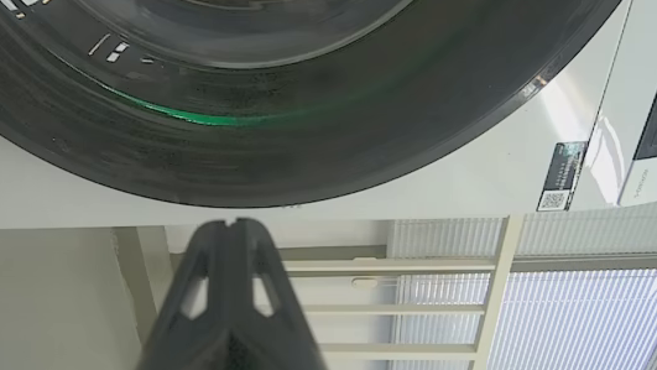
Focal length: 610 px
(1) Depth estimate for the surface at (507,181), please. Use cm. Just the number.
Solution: 52.1
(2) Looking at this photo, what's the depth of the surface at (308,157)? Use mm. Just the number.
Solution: 431
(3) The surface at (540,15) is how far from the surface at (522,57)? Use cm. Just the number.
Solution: 2.7
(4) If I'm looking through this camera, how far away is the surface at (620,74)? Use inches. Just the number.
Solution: 19.0
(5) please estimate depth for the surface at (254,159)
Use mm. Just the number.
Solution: 429
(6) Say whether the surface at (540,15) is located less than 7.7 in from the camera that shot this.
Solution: No.
